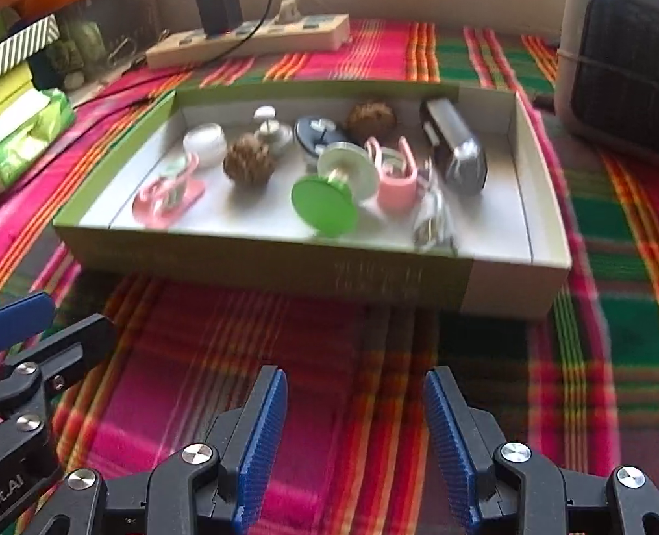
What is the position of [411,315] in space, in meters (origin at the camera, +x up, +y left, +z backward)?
(-0.019, -0.033, -0.157)

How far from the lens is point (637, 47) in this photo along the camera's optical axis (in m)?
0.16

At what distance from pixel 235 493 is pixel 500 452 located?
0.06 metres

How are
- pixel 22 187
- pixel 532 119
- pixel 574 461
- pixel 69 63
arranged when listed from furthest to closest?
pixel 69 63
pixel 22 187
pixel 532 119
pixel 574 461

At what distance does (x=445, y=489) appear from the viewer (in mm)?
112

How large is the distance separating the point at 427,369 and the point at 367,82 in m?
0.18

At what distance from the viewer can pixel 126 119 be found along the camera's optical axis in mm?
330

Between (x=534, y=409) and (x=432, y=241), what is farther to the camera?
(x=432, y=241)

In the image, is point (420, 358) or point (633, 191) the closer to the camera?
point (420, 358)

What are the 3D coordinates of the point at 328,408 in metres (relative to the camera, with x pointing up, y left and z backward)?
(-0.050, 0.001, -0.136)

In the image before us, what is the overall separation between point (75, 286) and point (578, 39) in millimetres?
336

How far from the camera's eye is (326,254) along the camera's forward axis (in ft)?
0.47

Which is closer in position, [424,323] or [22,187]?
[424,323]

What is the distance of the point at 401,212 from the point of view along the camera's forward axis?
0.645ft

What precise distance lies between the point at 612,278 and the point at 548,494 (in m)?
0.14

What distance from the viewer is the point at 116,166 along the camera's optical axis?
21.5cm

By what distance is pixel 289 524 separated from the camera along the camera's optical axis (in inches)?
4.33

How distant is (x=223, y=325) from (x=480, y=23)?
1.673ft

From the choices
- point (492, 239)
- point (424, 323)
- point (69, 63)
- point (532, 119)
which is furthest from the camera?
point (69, 63)

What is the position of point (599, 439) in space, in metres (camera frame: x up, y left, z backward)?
(-0.063, -0.098, -0.111)

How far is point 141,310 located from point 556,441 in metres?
0.18

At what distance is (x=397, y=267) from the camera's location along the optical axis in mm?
141

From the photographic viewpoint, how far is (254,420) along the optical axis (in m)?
0.09
